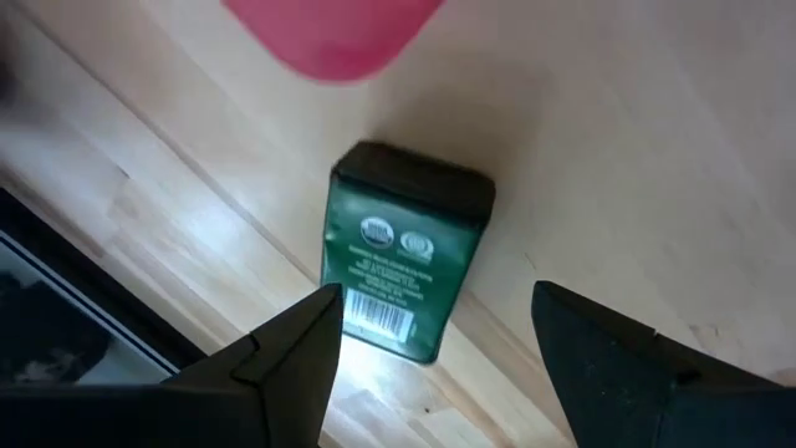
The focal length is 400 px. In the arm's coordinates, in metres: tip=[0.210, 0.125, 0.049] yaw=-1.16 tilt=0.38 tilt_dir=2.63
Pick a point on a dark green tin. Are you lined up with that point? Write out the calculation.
Dark green tin: pixel (404, 254)
Where the gripper would land: (461, 234)
Offset right in the picture ≈ -0.021 m
Offset up in the picture ≈ -0.013 m
Picture right, in the arm's axes = (cos(yaw), sin(yaw)) = (cos(-1.16), sin(-1.16)) = (0.399, -0.917)
Picture up, in the arm's axes = (-sin(yaw), cos(yaw)) = (0.917, 0.399)
Move = offset right · picture right + offset up · picture up = -0.021 · (0.399, -0.917) + (-0.013) · (0.917, 0.399) = (-0.020, 0.014) m
Target = tip + move = (0.210, 0.125) + (-0.020, 0.014) = (0.190, 0.139) m
Length of the move = √((-0.020)² + 0.014²) = 0.024 m
Lined up (within 0.02 m)? 0.024 ≥ 0.02, so no
